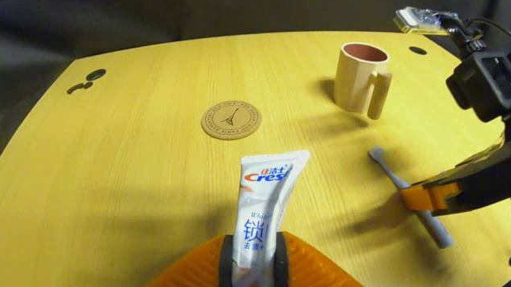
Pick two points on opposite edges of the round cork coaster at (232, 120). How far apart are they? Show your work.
Actual size ≈ 9.0 cm
Opposite edges: (201, 120), (260, 120)
Size in the image = 260 - 201 = 59 px
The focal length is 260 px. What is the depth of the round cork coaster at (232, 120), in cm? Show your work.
Depth = focal length * actual size / size in the image = 260 * 9.0 / 59 = 39.7 cm
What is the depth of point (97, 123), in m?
0.385
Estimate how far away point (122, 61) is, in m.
0.567
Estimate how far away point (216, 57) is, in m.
0.545
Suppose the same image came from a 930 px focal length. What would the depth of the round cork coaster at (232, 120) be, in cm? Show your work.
Depth = focal length * actual size / size in the image = 930 * 9.0 / 59 = 141.9 cm
